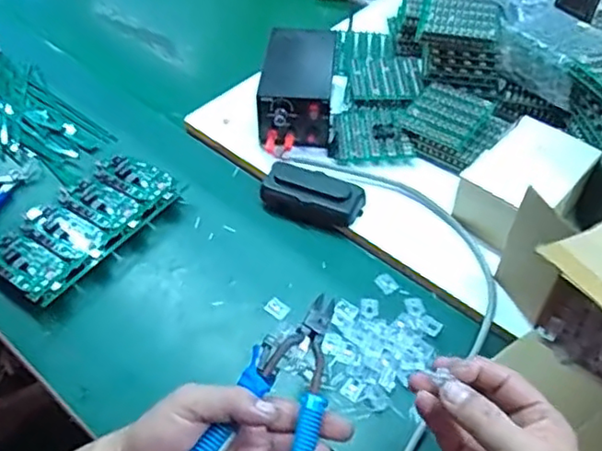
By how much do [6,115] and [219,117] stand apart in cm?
26.1

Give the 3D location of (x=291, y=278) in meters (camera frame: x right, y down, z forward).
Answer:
(-0.009, 0.051, 0.590)

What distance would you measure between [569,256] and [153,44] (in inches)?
26.38

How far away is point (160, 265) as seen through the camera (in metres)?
0.609

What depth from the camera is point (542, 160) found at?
1.924ft

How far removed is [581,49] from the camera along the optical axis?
0.654 m

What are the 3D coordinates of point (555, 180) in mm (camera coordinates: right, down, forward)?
(242, -42, 576)

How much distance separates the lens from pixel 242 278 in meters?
0.595

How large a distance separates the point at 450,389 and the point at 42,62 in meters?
0.720

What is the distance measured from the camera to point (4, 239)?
0.608m

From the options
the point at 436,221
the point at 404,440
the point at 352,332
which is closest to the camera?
the point at 404,440

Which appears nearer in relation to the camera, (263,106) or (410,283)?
(410,283)

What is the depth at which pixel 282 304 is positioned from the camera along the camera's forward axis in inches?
22.40

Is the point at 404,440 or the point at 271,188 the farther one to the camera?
the point at 271,188

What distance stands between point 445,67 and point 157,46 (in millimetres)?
412

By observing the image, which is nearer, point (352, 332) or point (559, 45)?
point (352, 332)

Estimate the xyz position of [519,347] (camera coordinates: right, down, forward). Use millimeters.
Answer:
(190, 106, 528)

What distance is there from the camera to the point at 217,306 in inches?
22.66

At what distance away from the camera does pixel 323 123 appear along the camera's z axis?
674mm

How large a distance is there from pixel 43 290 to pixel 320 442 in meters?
0.297

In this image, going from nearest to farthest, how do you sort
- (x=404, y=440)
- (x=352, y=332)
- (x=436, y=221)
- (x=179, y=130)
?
(x=404, y=440) < (x=352, y=332) < (x=436, y=221) < (x=179, y=130)

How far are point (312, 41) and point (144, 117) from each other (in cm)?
23.4

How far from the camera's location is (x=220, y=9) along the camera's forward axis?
3.927 feet
